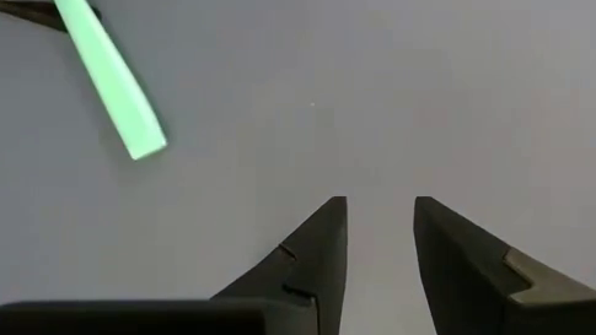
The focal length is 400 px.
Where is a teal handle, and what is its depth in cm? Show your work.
Pixel: (125, 102)
Endpoints: (84, 62), (115, 46)
Size in pixels = sqrt((115 - 84)^2 + (62 - 46)^2) = 35 px
True size ≈ 1.7 cm
Distance = focal length * true size / size in pixels = 400 * 1.7 / 35 = 19.4 cm
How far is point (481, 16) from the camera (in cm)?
19.5
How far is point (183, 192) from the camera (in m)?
0.21
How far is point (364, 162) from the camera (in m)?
0.20
